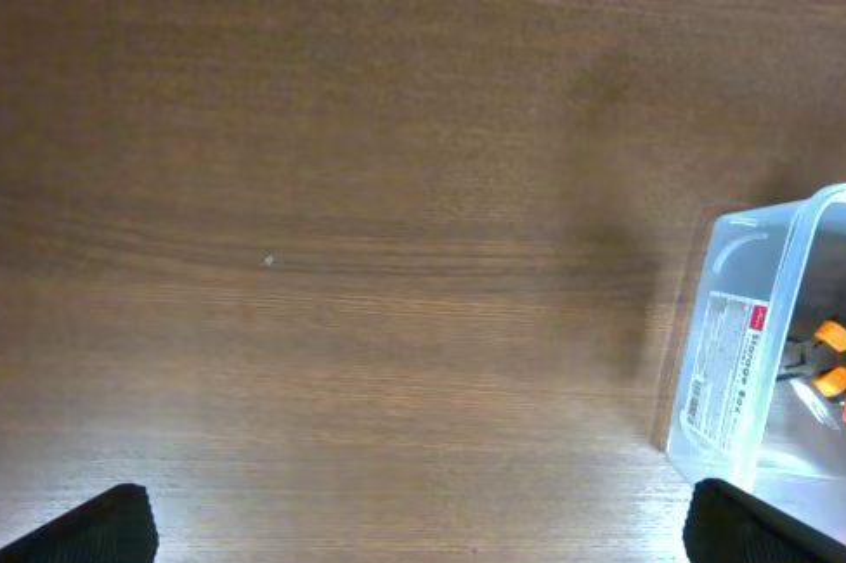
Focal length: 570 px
1. how far is the printed label at (732, 323) off the gripper centerline, left or right?
a: 6.4 inches right
b: 6.4 inches left
a
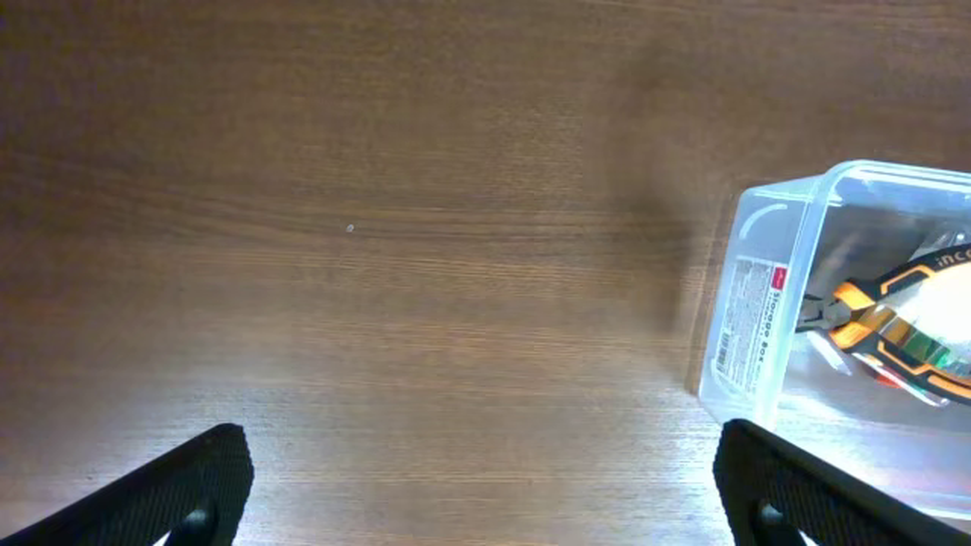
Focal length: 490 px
2. how far is the orange-and-black pliers at (871, 332) off the gripper centerline, left or right?
a: 10.3 inches right
b: 10.3 inches left
a
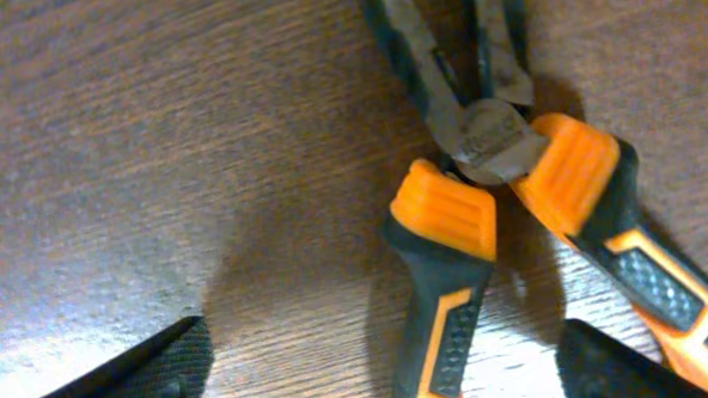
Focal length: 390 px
3. how far is the orange-and-black pliers at (567, 165) off the gripper centerline, left or right?
a: 1.3 inches right
b: 1.3 inches left
a
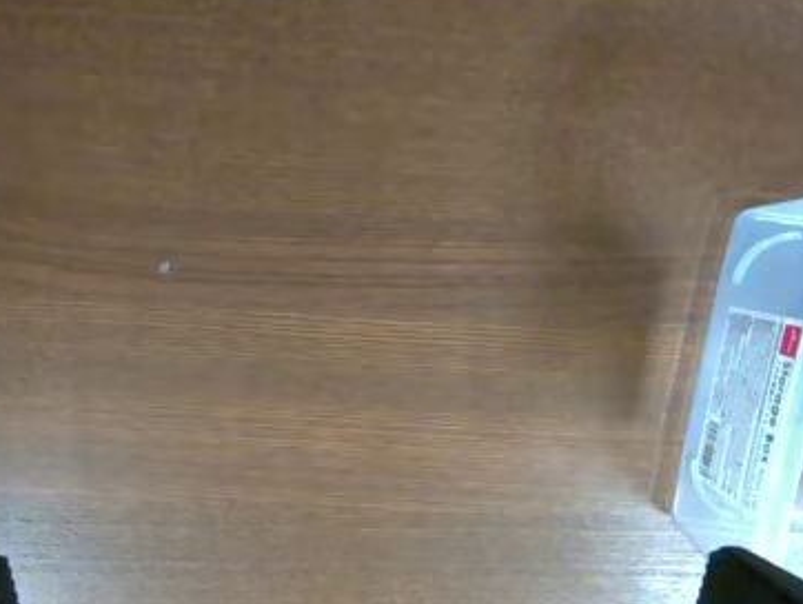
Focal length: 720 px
4. how far is the printed label at (757, 351) off the gripper centerline, left or right?
a: 6.4 inches left
b: 6.4 inches right
b
